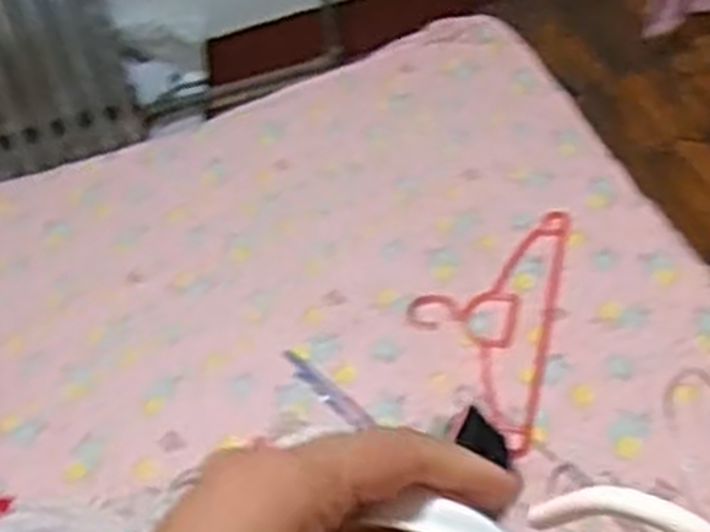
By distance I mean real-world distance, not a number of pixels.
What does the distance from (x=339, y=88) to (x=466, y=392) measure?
0.76 meters

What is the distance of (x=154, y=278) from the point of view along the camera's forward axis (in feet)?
5.54

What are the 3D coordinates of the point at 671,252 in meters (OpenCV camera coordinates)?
(0.459, -0.020, 1.571)

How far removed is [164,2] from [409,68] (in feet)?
2.63

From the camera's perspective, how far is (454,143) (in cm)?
181.7

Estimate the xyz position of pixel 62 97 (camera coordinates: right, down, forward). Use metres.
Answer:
(-0.665, -0.385, 2.516)

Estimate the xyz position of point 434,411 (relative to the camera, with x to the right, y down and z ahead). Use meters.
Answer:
(0.104, 0.189, 1.432)

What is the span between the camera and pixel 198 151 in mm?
1904

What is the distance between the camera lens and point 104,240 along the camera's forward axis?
175.9 cm

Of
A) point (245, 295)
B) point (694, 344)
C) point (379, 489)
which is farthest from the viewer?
point (245, 295)

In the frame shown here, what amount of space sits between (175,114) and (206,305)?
1.20m

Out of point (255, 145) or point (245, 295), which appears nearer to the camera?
point (245, 295)

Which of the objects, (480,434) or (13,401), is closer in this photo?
(480,434)

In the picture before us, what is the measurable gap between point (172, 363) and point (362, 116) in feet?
2.02

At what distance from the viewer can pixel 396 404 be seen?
4.729 feet

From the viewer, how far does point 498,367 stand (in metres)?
1.49

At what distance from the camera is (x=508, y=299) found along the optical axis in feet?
5.16

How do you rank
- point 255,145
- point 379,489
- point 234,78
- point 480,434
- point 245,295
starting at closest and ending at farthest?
point 379,489 → point 480,434 → point 245,295 → point 255,145 → point 234,78

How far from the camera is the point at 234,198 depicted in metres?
1.81

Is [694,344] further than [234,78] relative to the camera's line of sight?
No

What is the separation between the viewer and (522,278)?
1597mm

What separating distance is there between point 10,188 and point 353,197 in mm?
610

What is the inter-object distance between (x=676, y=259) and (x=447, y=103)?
0.52 meters
